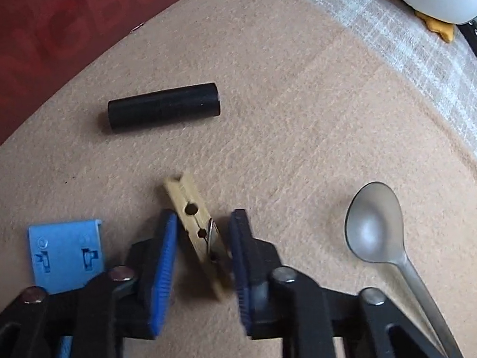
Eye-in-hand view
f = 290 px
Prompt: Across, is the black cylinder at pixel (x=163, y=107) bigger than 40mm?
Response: No

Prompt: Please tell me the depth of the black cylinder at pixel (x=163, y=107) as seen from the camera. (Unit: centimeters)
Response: 13cm

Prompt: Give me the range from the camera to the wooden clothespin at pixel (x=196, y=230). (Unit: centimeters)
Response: 12cm

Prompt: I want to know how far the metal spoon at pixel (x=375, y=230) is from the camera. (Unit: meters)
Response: 0.12m

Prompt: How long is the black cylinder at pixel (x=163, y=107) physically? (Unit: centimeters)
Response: 5cm

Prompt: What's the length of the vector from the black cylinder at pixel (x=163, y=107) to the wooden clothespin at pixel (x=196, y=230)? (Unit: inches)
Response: 2in

